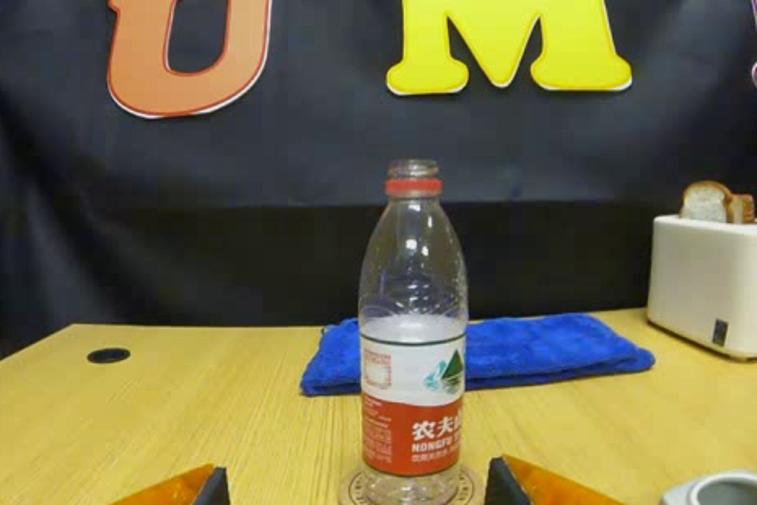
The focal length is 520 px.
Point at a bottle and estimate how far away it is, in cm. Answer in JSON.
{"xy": [412, 274], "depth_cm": 24.9}
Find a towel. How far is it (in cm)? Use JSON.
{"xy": [529, 351], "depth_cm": 46.7}
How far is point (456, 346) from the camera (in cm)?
25.1
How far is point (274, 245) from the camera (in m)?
0.66
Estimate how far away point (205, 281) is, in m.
0.68
